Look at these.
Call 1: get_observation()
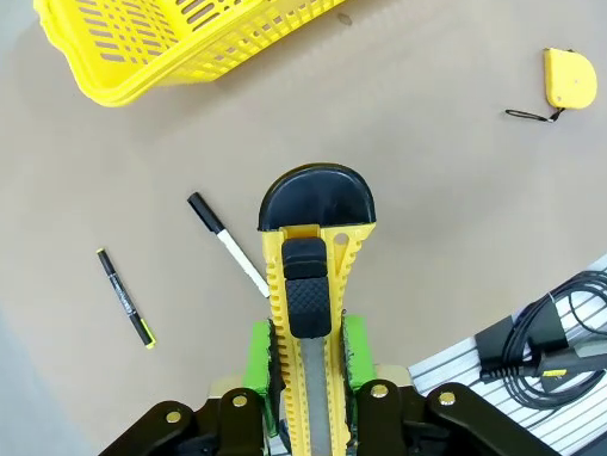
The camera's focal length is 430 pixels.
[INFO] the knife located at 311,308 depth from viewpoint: 0.129 m.
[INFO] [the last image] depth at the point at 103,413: 0.532 m.
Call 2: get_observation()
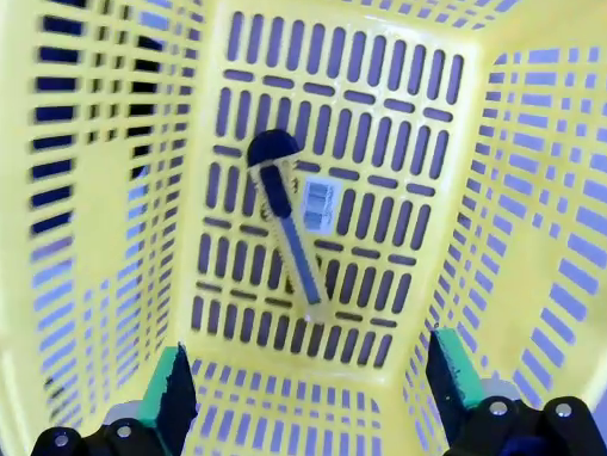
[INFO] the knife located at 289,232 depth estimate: 0.299 m.
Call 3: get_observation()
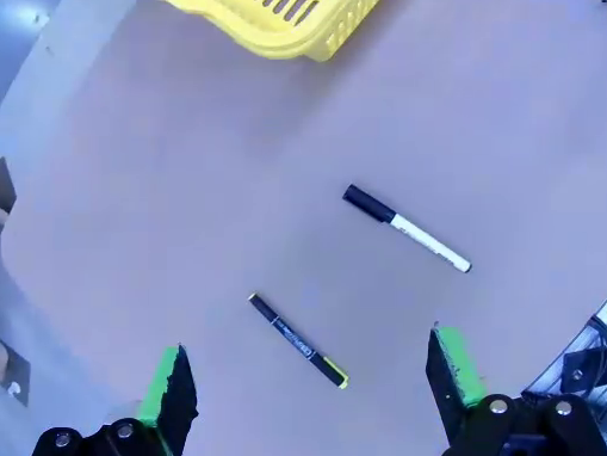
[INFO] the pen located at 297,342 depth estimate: 0.421 m.
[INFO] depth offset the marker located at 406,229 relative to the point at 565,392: -0.113 m.
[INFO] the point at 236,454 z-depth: 0.461 m.
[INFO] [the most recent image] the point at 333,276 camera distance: 0.414 m.
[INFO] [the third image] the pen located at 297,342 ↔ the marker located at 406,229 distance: 0.153 m.
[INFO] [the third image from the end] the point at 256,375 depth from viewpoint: 0.116 m.
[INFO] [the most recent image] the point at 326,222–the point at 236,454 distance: 0.296 m.
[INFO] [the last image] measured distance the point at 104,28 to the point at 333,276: 1.472 m.
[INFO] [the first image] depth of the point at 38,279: 0.506 m.
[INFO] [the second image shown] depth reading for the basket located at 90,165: 0.180 m.
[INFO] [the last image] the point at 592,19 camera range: 0.333 m.
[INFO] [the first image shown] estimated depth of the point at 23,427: 1.742 m.
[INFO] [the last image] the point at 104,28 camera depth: 1.381 m.
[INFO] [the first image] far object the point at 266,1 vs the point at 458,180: The point at 458,180.
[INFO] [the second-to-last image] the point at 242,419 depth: 0.287 m.
